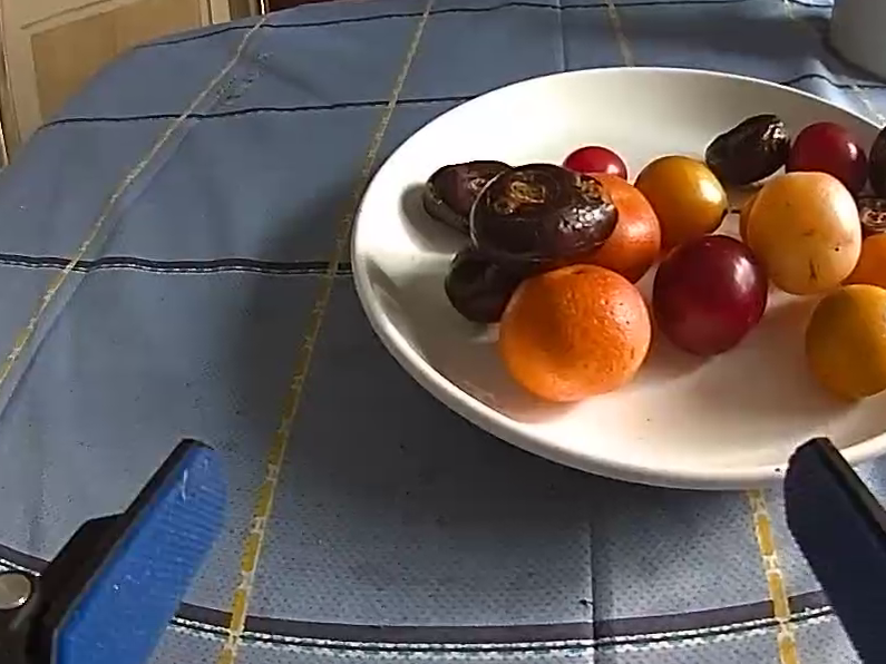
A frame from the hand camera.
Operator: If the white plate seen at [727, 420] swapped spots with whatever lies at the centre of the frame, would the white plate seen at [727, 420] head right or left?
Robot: left
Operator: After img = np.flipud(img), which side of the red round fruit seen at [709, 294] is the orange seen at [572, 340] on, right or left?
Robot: left
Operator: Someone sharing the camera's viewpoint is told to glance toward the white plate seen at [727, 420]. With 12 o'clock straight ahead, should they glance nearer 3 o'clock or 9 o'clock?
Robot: 3 o'clock
